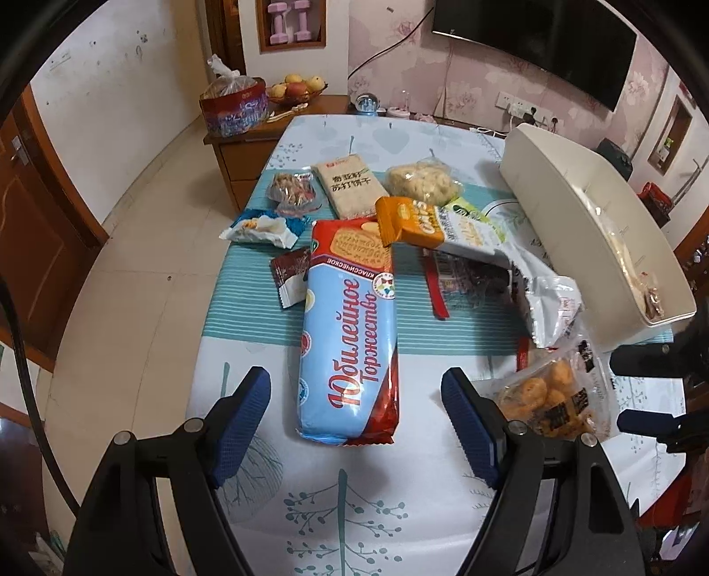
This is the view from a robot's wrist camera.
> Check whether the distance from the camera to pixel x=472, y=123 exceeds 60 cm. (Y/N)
Y
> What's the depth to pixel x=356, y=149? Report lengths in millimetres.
345 mm
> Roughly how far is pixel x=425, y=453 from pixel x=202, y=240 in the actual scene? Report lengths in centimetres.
130.1 cm
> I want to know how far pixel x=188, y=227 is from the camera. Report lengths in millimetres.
1188 mm
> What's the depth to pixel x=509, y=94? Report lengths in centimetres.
87.3 cm
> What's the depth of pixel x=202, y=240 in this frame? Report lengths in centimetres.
114.0 cm
